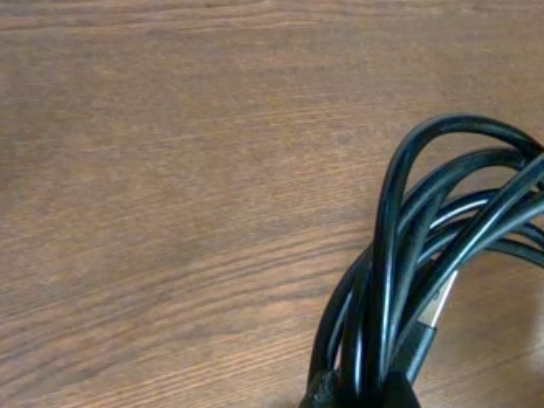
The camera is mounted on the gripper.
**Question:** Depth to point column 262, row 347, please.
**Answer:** 28.8 centimetres

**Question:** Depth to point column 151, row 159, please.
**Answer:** 29.7 centimetres

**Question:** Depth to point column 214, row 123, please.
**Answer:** 30.8 centimetres

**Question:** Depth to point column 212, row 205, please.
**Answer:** 29.8 centimetres

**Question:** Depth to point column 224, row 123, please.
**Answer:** 31.0 centimetres

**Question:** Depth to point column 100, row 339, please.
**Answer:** 27.3 centimetres

